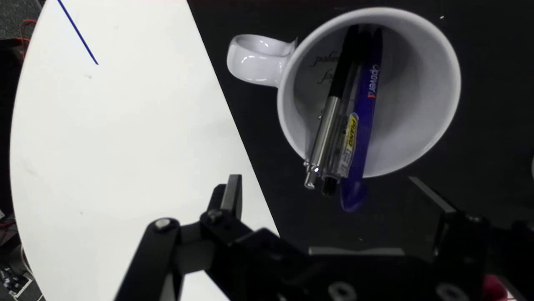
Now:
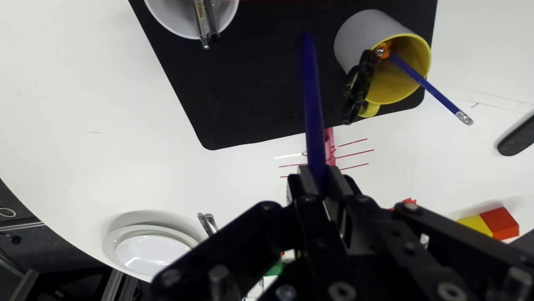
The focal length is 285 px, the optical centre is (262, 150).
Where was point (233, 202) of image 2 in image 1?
out of view
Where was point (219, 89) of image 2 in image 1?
[336, 214]
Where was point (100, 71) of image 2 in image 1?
[180, 189]
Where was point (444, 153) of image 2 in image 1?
out of view
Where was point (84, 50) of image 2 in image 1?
[165, 165]
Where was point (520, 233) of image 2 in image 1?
out of view
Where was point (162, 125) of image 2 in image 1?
hidden
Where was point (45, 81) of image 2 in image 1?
[113, 199]
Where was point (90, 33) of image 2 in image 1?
[175, 145]
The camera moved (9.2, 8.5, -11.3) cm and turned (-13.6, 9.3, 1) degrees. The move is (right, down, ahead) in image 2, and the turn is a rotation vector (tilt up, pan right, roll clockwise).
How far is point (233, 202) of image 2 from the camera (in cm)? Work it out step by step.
Same point in image 1: out of view, so can't triangulate
Estimated depth ≈ 60.9 cm
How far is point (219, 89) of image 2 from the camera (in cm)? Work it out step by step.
Same point in image 1: (336, 214)
Lens distortion: small
With the camera's turn undone = (336, 214) rotated by (13.6, -9.3, -1) degrees = (287, 144)
Disparity in x = 287 - 219 = 68 px
Pixels from centre = 287 - 262 = 25 px
Depth = (focal length * move right - pixels from centre * move ahead) / disparity = (285 * 9.2 - 25 * (-11.3)) / 68 = (2622 - (-282.5)) / 68 = 2904.5 / 68 = 42.7 cm
